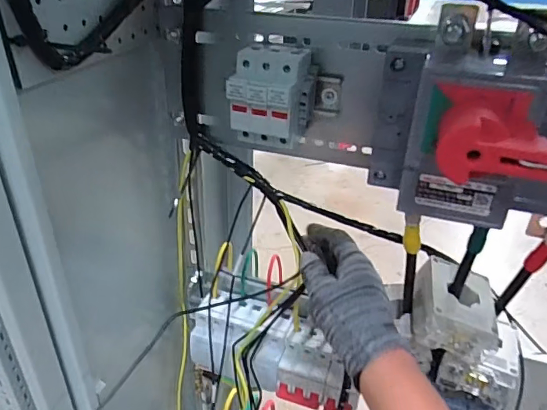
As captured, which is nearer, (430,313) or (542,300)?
(430,313)

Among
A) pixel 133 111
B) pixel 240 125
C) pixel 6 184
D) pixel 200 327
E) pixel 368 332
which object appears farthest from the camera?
pixel 200 327

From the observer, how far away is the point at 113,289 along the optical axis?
0.575 metres

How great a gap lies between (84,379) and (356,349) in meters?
0.241

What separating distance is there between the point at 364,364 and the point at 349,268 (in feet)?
0.270

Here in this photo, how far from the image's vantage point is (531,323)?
1746 mm

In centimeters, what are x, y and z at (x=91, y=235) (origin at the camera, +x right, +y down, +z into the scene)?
(-21.6, 3.6, 53.7)

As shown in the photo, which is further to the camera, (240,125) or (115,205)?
(115,205)

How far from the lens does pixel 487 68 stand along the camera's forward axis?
329 mm

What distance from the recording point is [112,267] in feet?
1.852

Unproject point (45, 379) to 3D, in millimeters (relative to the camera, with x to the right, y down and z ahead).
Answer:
(-184, 140, 364)

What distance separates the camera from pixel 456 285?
16.53 inches

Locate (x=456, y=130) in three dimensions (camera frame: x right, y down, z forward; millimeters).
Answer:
(103, -42, 263)

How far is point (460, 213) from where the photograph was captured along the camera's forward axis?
34.0cm

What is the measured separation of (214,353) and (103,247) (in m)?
0.184

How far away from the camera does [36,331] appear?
346mm

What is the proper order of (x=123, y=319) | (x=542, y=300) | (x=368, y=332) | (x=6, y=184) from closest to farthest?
(x=6, y=184) → (x=368, y=332) → (x=123, y=319) → (x=542, y=300)

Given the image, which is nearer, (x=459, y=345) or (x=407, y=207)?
(x=407, y=207)

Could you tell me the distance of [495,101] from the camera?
0.959 ft

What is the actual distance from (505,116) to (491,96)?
0.049 feet

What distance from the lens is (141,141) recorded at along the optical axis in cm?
50.7

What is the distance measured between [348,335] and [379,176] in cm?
13.0

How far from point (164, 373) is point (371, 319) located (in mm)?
409
